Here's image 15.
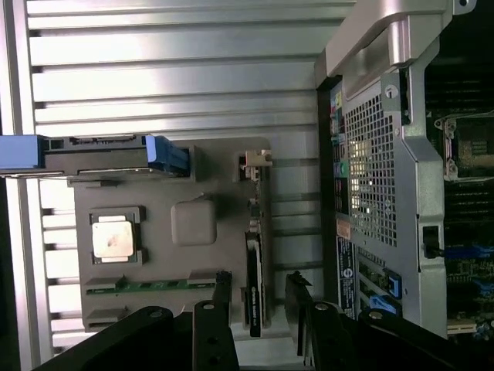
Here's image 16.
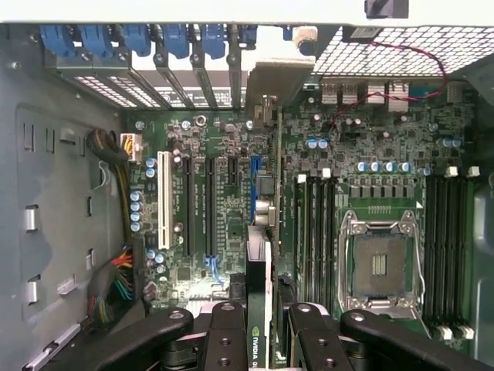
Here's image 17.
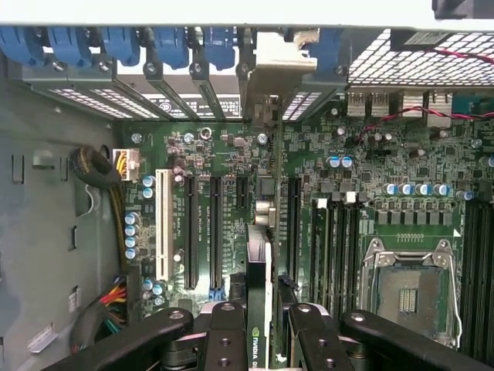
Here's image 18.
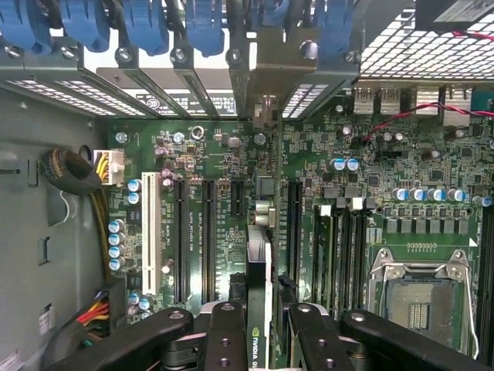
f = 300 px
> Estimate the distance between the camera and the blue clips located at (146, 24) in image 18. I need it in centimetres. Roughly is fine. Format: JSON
{"answer_cm": 10}
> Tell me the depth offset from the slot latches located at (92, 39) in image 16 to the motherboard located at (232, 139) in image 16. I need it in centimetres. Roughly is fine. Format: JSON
{"answer_cm": 12}
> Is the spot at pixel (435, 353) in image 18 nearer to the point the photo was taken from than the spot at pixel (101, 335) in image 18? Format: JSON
{"answer": true}
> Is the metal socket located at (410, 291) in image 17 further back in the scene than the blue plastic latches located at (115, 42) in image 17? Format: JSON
{"answer": true}
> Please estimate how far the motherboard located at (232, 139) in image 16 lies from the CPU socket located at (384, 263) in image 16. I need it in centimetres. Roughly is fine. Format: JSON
{"answer_cm": 18}
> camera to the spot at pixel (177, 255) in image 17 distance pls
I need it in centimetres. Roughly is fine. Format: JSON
{"answer_cm": 24}
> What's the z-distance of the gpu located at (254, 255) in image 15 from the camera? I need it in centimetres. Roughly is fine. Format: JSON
{"answer_cm": 27}
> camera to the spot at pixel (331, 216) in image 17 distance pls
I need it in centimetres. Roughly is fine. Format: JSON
{"answer_cm": 24}
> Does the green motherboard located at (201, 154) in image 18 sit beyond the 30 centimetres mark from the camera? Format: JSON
{"answer": false}
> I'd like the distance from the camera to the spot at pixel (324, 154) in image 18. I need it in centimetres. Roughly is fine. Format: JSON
{"answer_cm": 22}
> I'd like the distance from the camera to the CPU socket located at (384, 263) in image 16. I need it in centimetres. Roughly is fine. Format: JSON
{"answer_cm": 28}
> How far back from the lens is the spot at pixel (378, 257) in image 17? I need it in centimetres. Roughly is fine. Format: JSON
{"answer_cm": 24}
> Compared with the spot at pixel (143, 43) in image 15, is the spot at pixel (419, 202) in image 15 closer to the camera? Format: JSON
{"answer": true}
